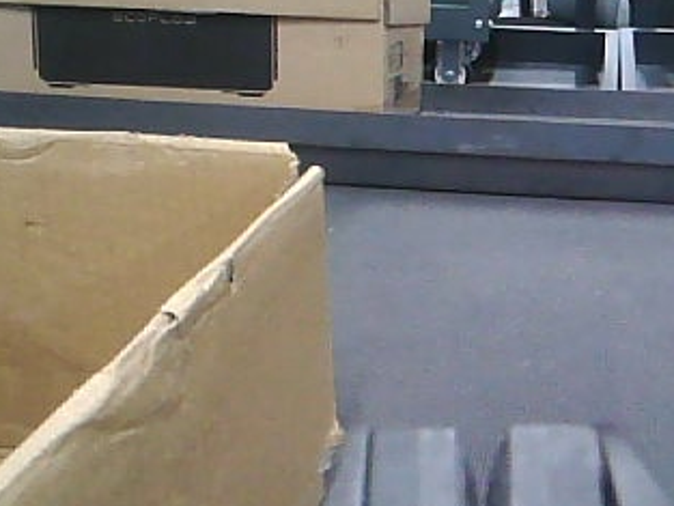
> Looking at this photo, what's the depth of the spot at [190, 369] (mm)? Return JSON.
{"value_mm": 385}
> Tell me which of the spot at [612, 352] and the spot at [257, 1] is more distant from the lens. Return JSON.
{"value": "spot at [257, 1]"}
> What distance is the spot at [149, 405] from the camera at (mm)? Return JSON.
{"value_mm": 354}
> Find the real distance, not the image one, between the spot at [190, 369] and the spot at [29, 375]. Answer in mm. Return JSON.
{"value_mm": 267}
